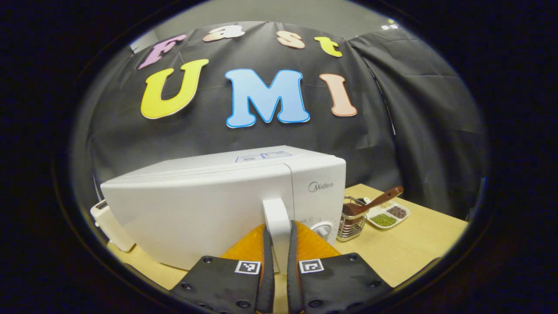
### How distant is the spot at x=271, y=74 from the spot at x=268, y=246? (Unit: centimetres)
69.7 cm

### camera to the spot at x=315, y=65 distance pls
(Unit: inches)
23.9 in

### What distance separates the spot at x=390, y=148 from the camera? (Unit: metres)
0.712 m

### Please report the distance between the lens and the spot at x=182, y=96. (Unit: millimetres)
419 mm

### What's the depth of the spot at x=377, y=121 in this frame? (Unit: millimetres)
698 mm

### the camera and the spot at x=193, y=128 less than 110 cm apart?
yes

